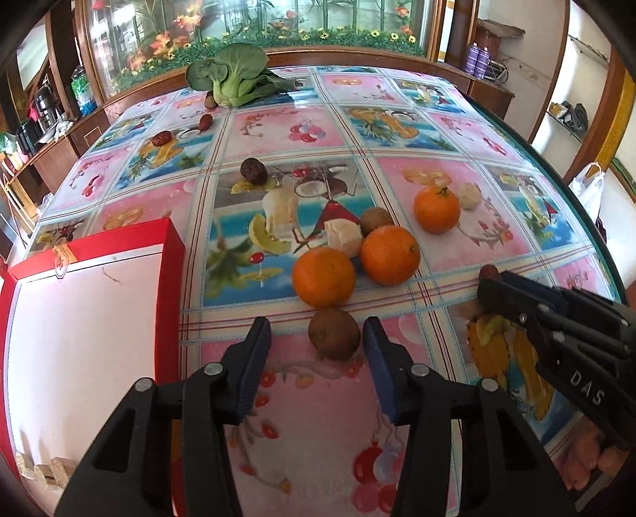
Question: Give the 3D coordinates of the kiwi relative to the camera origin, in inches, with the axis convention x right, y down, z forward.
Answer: (0.3, 1.3, 4.2)

